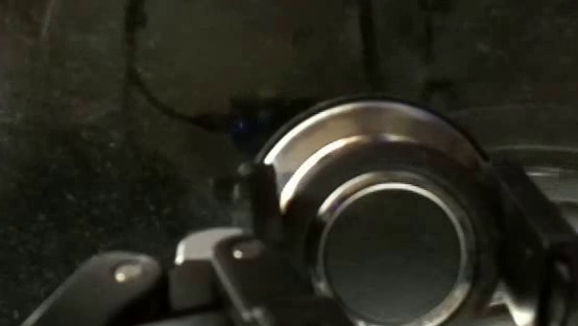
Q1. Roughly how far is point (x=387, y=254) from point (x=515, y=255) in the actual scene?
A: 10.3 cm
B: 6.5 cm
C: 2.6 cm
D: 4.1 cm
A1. C: 2.6 cm

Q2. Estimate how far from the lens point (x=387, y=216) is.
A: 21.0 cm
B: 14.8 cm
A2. B: 14.8 cm

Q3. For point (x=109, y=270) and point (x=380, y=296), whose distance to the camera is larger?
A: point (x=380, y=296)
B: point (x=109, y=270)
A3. A: point (x=380, y=296)

